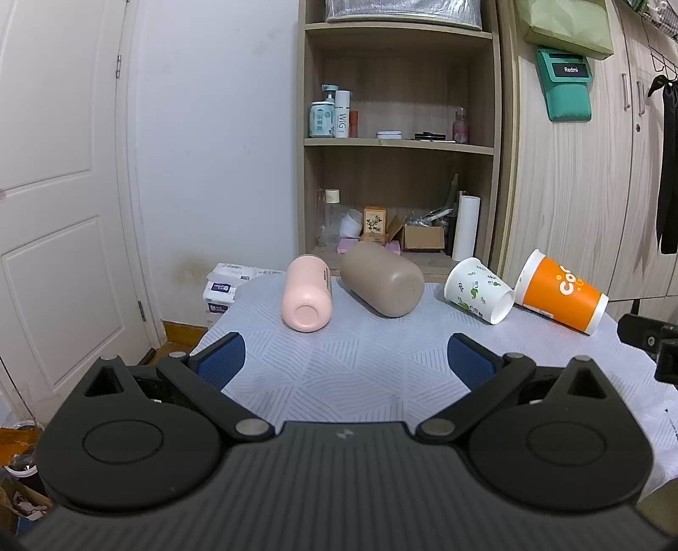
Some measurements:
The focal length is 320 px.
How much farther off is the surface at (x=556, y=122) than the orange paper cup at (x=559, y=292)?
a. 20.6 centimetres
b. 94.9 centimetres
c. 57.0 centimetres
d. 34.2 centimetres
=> a
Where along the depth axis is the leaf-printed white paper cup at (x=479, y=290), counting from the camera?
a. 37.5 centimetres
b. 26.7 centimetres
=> a
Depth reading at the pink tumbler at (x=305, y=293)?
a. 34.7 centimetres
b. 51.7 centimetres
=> a
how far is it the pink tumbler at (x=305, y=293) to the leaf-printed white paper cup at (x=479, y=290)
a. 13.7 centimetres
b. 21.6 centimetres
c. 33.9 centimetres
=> b
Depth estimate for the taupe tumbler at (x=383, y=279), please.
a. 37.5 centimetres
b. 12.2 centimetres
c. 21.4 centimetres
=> a
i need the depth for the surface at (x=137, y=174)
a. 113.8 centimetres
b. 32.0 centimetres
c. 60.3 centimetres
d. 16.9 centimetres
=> a
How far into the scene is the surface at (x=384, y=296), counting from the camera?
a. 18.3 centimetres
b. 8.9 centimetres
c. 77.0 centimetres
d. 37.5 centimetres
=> d
